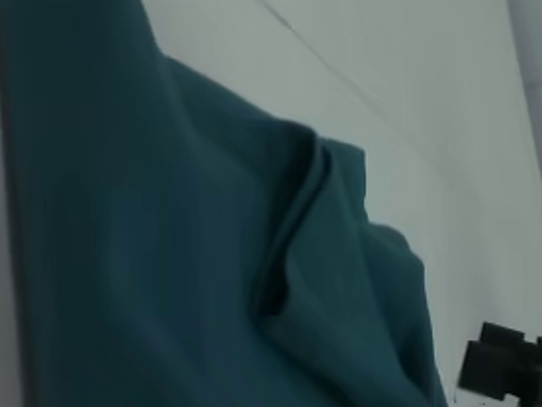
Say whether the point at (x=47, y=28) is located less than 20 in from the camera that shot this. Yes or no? Yes
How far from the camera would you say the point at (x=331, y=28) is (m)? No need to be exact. 0.63 m from the camera.
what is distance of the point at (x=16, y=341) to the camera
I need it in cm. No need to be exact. Looks like 33 cm.
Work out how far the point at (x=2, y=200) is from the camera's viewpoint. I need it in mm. The depth is 345 mm.
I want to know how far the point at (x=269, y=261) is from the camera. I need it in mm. Approximately 411 mm.
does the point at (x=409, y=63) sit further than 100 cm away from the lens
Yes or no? No
